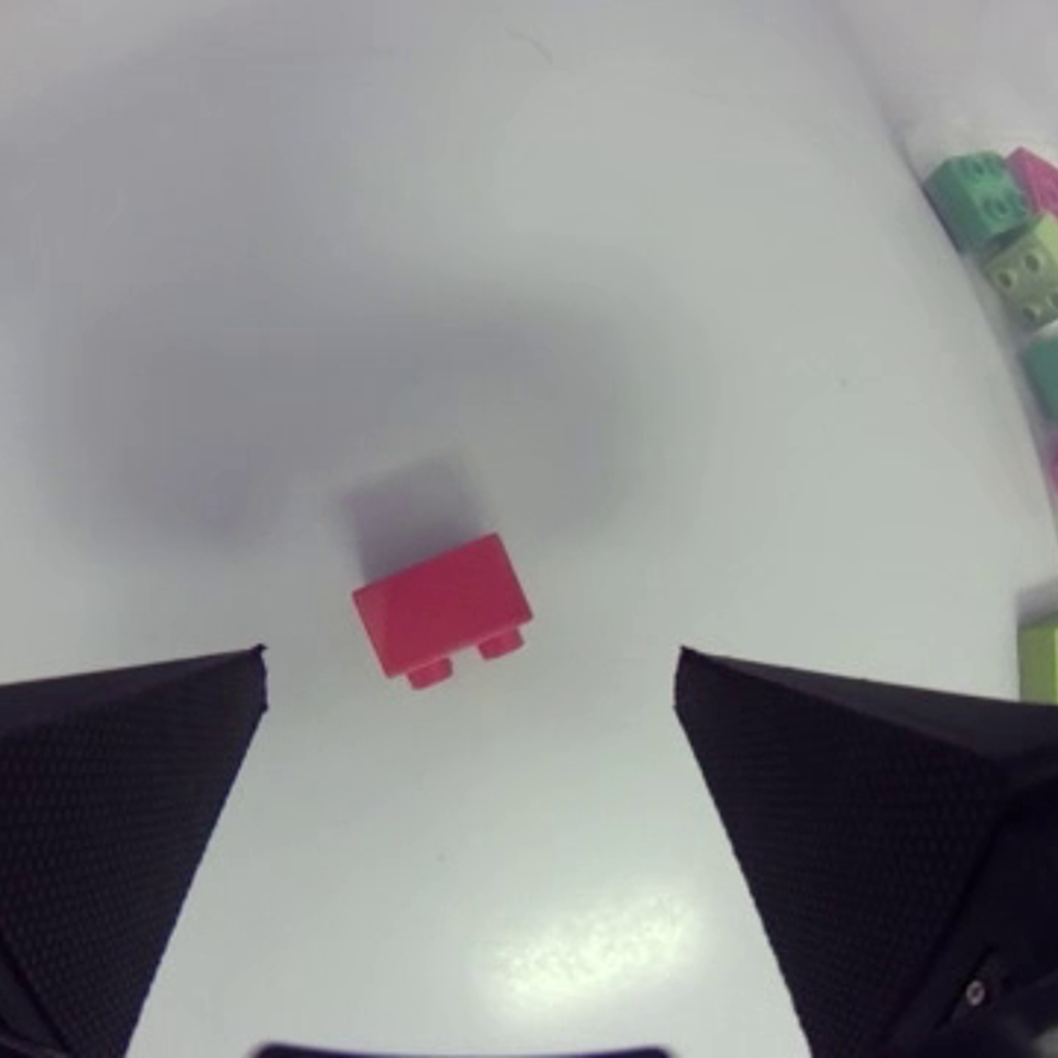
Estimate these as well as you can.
1. Measure the width of the small oblong red plastic brick from the image.
2.0 cm.
2. What size is the small oblong red plastic brick along its longest edge?
(a) 5.6 cm
(b) 3.2 cm
(b)
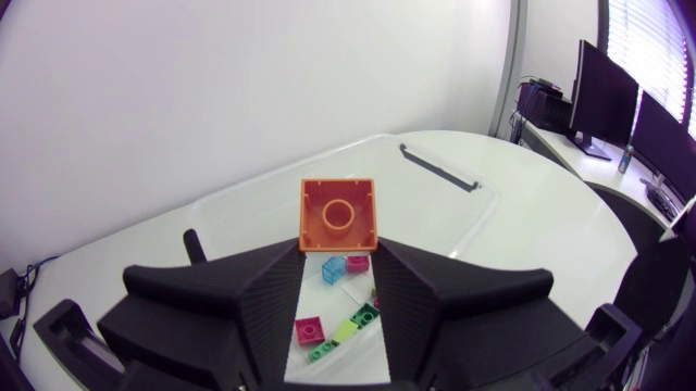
3. Measure the width of the orange brick from the image.
(a) 3.3 cm
(b) 19.8 cm
(c) 5.9 cm
(d) 10.9 cm
(a)
